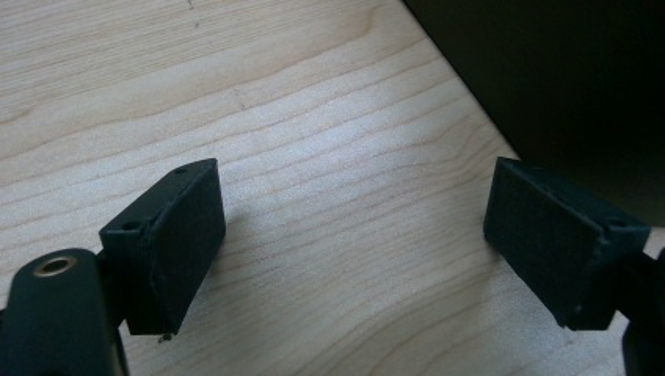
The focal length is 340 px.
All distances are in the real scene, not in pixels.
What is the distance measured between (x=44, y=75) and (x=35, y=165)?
0.039m

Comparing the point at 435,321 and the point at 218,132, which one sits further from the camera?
the point at 218,132

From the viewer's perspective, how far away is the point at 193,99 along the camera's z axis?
12.1 cm

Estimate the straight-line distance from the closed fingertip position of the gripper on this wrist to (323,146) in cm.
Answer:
1.3

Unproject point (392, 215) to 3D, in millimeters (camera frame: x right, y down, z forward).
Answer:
(18, 8, 104)

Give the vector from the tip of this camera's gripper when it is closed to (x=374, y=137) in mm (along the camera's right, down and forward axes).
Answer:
(9, -13, 7)

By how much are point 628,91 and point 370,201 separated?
6.6cm

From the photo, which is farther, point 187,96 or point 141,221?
point 187,96

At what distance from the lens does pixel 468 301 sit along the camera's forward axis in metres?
0.093

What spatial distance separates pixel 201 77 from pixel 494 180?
0.105 meters

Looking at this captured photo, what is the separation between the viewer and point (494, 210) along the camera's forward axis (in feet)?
0.290

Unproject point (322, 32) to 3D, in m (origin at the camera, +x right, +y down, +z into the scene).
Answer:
(-0.004, -0.062, 0.134)

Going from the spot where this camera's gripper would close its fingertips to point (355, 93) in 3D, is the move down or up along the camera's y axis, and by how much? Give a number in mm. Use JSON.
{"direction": "up", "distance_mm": 29}

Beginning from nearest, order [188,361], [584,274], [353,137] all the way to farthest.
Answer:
[584,274] → [188,361] → [353,137]

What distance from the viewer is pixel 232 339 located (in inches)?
3.51

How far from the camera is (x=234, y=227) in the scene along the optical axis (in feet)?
0.333

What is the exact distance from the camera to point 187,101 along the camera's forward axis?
12.0 centimetres

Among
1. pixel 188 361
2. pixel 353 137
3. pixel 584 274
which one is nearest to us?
pixel 584 274

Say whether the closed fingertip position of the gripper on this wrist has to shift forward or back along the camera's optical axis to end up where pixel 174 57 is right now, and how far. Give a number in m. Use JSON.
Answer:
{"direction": "forward", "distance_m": 0.021}

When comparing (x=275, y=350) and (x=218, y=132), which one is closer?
(x=275, y=350)

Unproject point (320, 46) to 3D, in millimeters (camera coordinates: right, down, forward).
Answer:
(-5, -55, 131)

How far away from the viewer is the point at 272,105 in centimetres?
12.0

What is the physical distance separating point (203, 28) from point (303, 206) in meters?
0.087

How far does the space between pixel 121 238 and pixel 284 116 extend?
7.0cm

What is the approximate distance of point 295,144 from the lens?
113 mm

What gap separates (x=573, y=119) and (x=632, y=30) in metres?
0.025

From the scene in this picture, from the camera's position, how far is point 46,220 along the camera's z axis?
10.2cm
